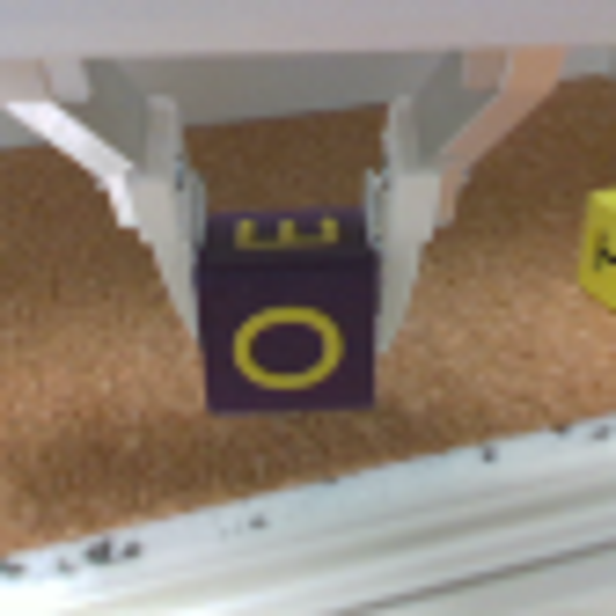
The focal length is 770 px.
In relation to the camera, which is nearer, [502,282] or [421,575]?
[421,575]

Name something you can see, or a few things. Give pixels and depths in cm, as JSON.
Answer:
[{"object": "shelf", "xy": [348, 517], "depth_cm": 19.5}]

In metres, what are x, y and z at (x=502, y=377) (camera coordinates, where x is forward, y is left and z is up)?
(0.227, -0.055, -0.020)

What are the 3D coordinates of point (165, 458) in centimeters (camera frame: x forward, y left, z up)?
(20.1, 3.9, -3.9)

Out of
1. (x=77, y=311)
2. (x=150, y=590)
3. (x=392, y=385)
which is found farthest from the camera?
(x=77, y=311)

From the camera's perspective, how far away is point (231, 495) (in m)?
0.191

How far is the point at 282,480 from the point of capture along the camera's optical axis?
194mm

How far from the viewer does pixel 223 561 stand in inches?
7.33

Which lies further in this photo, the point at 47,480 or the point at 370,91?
the point at 370,91

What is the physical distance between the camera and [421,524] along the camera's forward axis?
194mm

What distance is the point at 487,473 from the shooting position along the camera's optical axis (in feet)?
0.671

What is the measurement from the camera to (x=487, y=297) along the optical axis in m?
0.267

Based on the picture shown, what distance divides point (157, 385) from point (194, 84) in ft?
1.008

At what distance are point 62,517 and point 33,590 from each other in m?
0.017

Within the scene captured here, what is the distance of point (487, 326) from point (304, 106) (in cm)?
29.8

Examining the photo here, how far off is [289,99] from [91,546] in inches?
14.84

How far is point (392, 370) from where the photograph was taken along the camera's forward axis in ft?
0.760

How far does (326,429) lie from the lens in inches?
8.24
